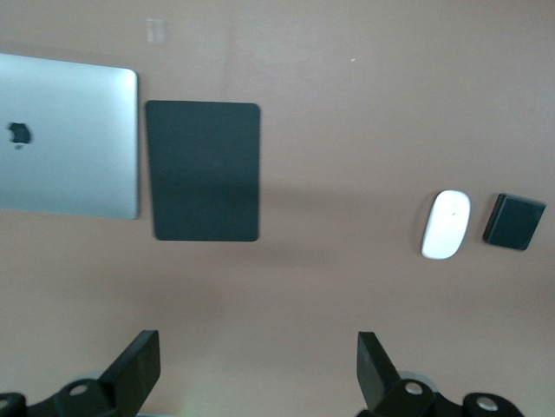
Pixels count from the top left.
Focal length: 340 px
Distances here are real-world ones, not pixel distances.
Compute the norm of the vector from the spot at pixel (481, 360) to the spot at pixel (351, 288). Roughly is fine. About 12 inches.
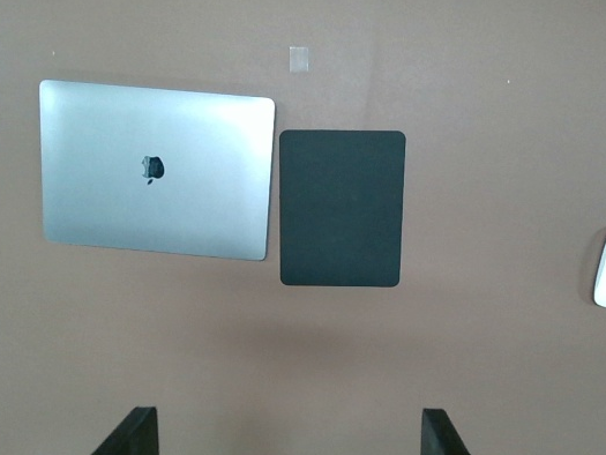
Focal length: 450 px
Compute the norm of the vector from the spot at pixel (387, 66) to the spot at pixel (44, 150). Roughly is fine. About 18 inches.
